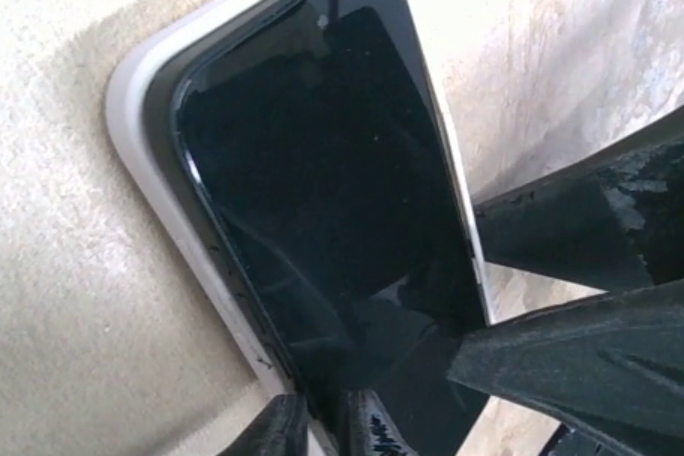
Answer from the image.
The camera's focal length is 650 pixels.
How far sideways must you move the gripper to be aligned with the dark phone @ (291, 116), in cm? Answer: Left 0.6 centimeters.
Along the tool's pointing axis, how far past the tip is the dark phone, in cm? Answer: Roughly 3.1 centimeters.
